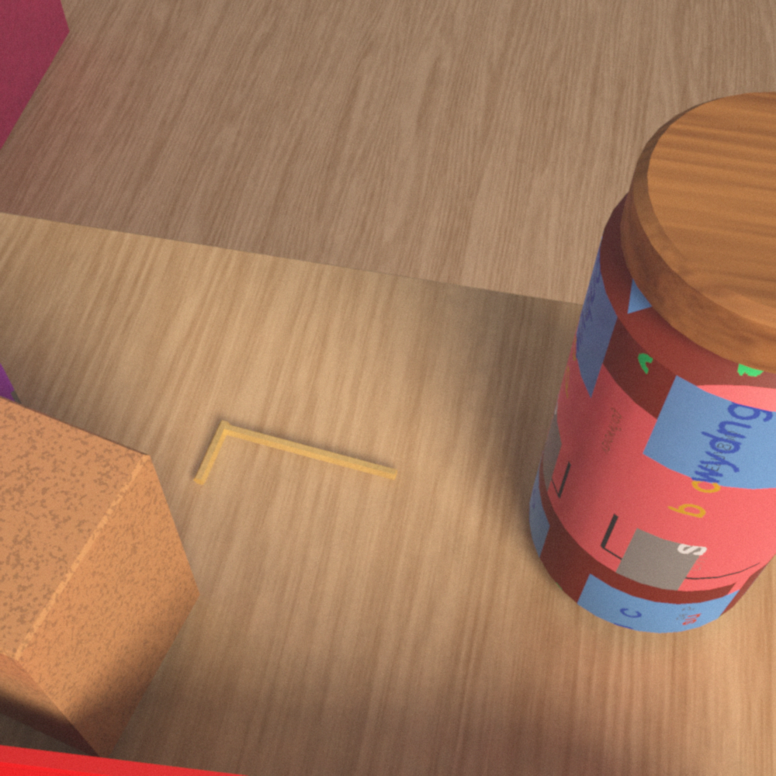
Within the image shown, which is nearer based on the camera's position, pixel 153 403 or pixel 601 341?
pixel 601 341

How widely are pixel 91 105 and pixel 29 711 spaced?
1573 mm

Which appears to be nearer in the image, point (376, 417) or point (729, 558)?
point (729, 558)

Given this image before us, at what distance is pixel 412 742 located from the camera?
24.7cm

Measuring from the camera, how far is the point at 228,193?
154.8cm

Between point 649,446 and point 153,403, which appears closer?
point 649,446

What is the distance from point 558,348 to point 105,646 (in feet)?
0.532

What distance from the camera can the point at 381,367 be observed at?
309mm

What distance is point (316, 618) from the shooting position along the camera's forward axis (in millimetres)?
265

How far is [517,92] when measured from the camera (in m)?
1.684

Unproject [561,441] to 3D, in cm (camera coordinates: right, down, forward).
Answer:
(3.9, 1.2, 22.9)

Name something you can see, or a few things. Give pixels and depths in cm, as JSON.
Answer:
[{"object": "hex key", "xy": [285, 446], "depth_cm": 29.0}]

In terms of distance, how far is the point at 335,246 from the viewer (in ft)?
4.894

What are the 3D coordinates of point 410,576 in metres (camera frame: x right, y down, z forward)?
(0.006, 0.050, 0.271)

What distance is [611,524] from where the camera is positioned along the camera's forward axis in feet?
0.734

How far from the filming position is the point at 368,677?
0.841 ft

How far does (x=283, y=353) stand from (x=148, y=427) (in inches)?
1.82

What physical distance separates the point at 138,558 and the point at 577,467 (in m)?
0.097
